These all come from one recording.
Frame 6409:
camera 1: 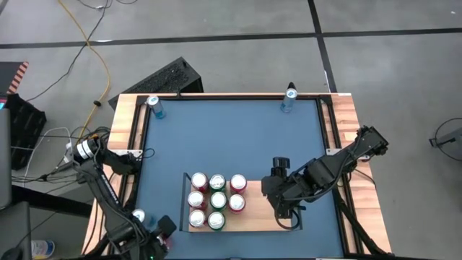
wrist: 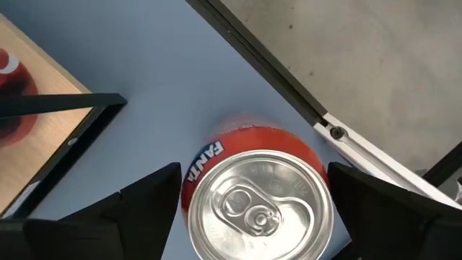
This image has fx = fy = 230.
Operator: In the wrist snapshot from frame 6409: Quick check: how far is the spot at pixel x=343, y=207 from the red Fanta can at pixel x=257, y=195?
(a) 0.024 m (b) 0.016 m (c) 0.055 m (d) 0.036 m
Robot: d
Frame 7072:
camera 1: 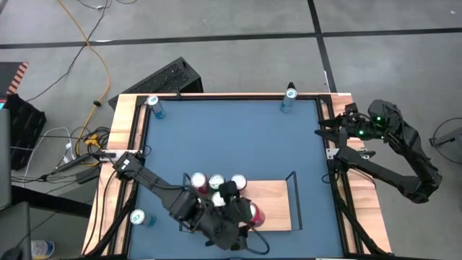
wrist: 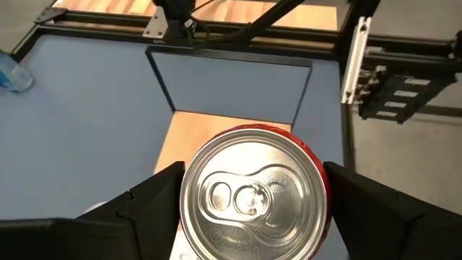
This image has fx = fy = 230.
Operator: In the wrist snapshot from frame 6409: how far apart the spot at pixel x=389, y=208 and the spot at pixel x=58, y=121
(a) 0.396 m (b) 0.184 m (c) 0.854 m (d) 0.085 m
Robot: b
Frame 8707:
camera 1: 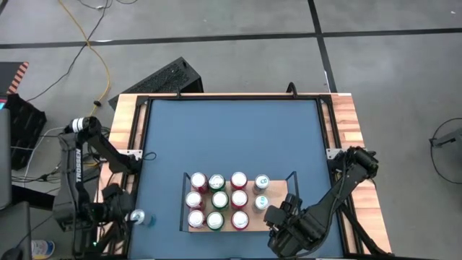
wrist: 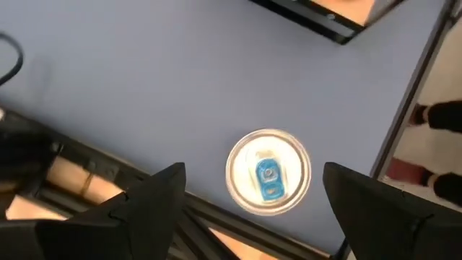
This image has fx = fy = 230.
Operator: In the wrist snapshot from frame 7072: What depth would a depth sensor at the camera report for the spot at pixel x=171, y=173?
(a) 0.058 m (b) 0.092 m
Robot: b
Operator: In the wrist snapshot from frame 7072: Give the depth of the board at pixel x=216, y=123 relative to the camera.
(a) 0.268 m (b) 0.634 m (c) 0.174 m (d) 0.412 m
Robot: d
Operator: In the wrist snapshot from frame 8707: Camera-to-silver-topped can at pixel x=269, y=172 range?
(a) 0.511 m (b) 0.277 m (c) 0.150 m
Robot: b
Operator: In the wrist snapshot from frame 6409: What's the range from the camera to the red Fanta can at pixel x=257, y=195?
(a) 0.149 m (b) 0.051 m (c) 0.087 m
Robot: c
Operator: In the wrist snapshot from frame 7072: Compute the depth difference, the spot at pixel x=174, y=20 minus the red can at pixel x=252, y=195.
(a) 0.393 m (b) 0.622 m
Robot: a
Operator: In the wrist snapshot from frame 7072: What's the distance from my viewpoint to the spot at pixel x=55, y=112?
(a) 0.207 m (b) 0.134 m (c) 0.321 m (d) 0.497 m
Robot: d
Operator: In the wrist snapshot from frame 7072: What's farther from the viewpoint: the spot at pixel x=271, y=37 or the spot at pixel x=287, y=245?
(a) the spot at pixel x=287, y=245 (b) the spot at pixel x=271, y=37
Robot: b
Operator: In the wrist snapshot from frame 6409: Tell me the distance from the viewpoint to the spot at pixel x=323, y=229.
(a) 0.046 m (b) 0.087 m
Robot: b
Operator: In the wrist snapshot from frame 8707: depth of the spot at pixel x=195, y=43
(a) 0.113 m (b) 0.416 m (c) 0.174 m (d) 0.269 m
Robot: d
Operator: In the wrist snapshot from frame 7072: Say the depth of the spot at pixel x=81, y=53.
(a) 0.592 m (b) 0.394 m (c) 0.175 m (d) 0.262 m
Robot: a
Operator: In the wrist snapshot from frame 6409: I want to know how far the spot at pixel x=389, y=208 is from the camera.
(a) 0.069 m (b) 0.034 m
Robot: a
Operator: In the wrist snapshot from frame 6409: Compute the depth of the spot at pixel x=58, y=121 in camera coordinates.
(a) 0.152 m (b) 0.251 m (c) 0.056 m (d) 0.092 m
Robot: a
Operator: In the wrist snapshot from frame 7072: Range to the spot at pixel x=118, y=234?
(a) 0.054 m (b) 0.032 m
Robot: a
